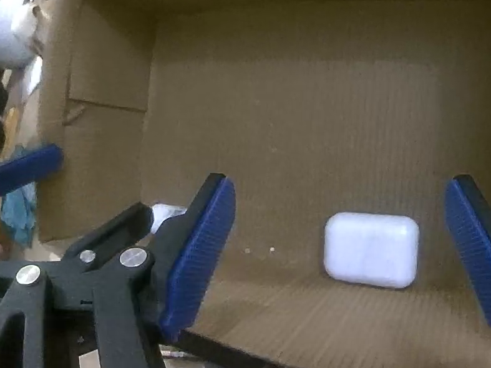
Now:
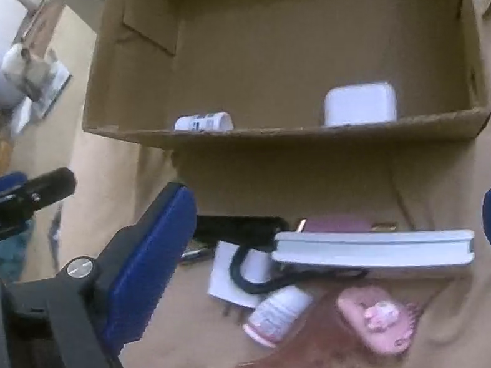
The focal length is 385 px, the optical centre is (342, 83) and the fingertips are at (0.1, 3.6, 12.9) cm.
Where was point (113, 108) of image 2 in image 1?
[71, 206]
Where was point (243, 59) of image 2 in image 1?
[227, 135]
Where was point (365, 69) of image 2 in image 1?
[385, 184]
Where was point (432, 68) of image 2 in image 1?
[476, 200]
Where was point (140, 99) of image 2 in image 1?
[103, 182]
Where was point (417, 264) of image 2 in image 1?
out of view
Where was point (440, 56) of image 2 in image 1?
[490, 183]
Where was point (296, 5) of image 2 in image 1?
[299, 68]
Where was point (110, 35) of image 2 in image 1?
[55, 116]
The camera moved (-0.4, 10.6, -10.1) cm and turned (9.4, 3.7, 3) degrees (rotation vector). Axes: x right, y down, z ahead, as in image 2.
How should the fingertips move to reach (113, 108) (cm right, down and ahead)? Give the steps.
In image 1: (71, 206)
Lens distortion: too large to triangulate
Estimated depth ≈ 28.0 cm
Right of the camera ≈ -19.1 cm
Down from the camera ≈ 2.2 cm
From the fingertips = (right, down, depth) − fingertips = (-19.1, 2.2, 28.0) − (0.1, 3.6, 12.9) = (-19.2, -1.4, 15.1) cm
If I closed now, would that point be between the fingertips? no
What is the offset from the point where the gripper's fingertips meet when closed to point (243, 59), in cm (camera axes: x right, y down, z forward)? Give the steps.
In image 1: (227, 135)
Lens distortion: small
With the camera's turn undone = (227, 135) rotated by (-9.4, -3.7, -3) degrees = (199, 210)
Shift in y = 210 − 59 = 151 px
Pixels from centre = 210 − 83 = 127 px
Depth = (focal length × move down − pixels from centre × move ahead) / shift = (385 × 10.6 − 127 × (-10.1)) / 151 = (4081 − (-1282.7)) / 151 = 5363.7 / 151 = 35.5 cm
Right of the camera ≈ -9.4 cm
Down from the camera ≈ -2.2 cm
From the fingertips = (right, down, depth) − fingertips = (-9.4, -2.2, 35.5) − (0.1, 3.6, 12.9) = (-9.5, -5.8, 22.6) cm
If I closed now, would that point be between the fingertips? no
